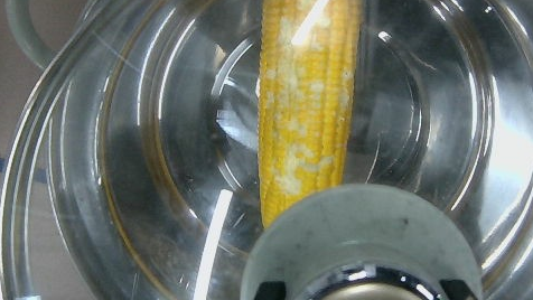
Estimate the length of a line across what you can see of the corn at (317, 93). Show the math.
Actual size: about 4.9 cm
Edges: (258, 90), (352, 95)
Size in the image = sqrt((352 - 258)^2 + (95 - 90)^2) = 94 px
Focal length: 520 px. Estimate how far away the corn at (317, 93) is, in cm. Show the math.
Distance = focal length * actual size / size in the image = 520 * 4.9 / 94 = 27.1 cm
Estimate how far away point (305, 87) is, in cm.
25.9
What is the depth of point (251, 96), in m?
0.283
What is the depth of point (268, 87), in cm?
26.3
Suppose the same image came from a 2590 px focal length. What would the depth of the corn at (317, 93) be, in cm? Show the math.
Distance = focal length * actual size / size in the image = 2590 * 4.9 / 94 = 135.0 cm
